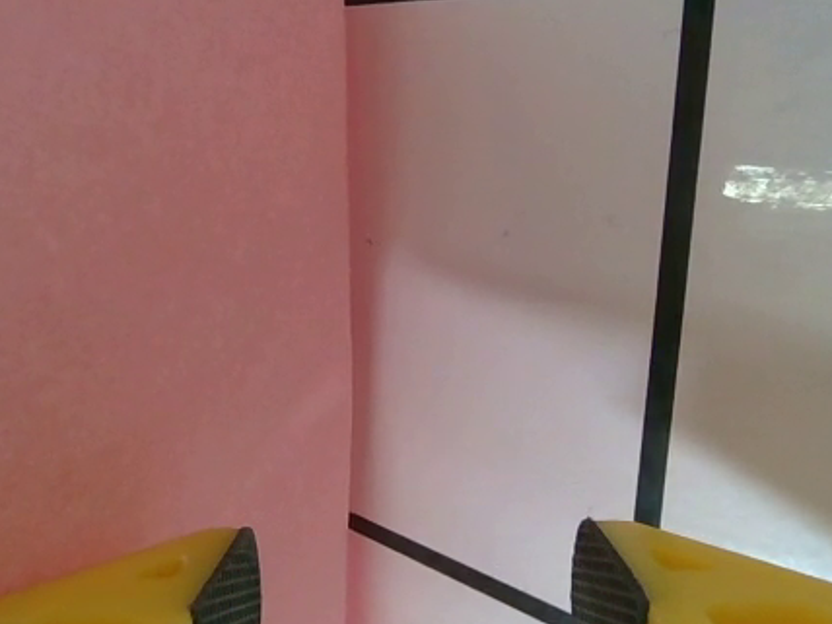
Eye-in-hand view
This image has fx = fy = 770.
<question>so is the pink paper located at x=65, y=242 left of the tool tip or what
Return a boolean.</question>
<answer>true</answer>
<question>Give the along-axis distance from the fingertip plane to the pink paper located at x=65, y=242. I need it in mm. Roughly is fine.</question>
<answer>8</answer>
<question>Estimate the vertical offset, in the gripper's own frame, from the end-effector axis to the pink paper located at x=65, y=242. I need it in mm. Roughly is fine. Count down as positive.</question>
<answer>-39</answer>
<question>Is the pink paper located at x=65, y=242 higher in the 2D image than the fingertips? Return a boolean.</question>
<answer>true</answer>
